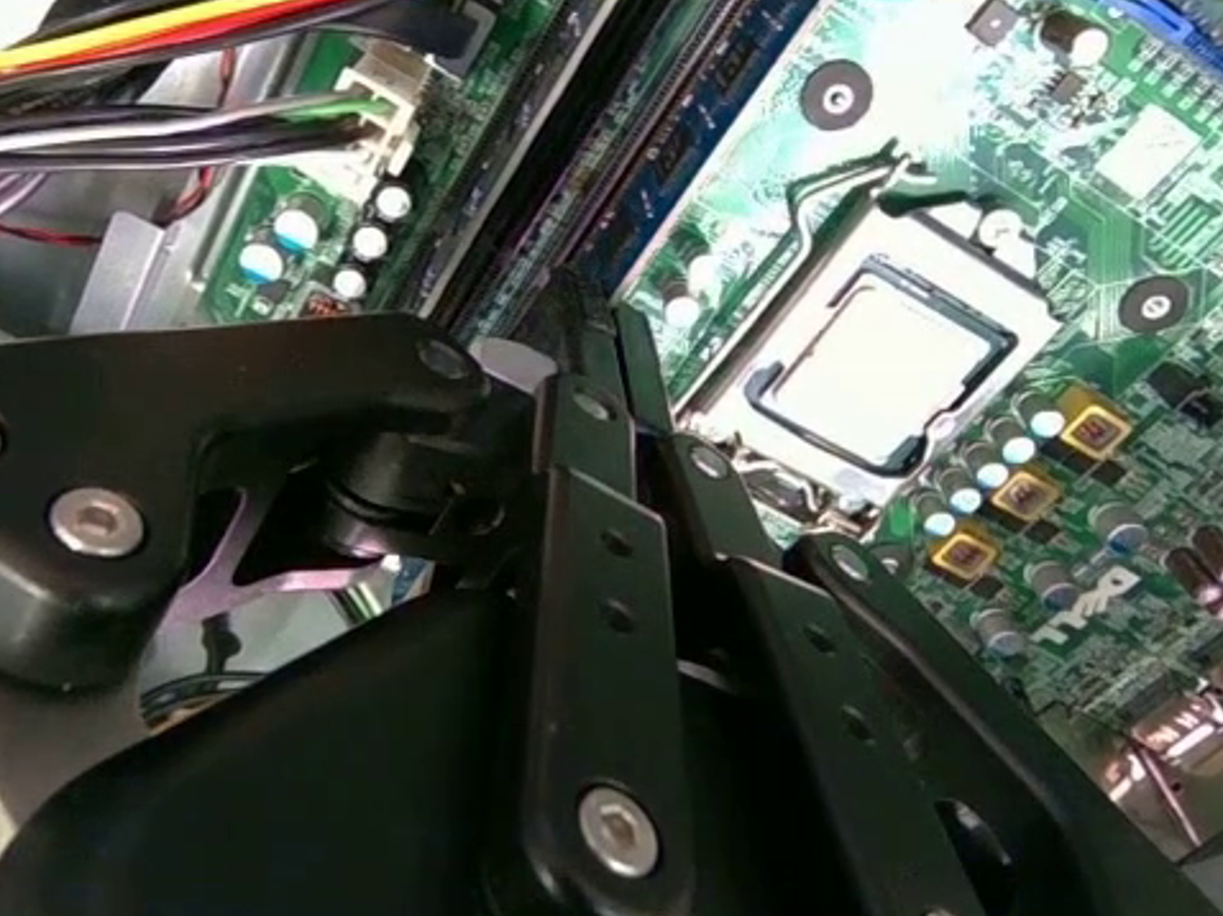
Width across the square metal processor socket at column 896, row 328, please.
A: 1 centimeter
B: 12 centimeters
C: 6 centimeters
D: 3 centimeters

C: 6 centimeters

How far does the square metal processor socket at column 896, row 328 sit from the green board at column 1144, row 175?
A: 5 centimeters
B: 1 centimeter
C: 2 centimeters
D: 10 centimeters

A: 5 centimeters

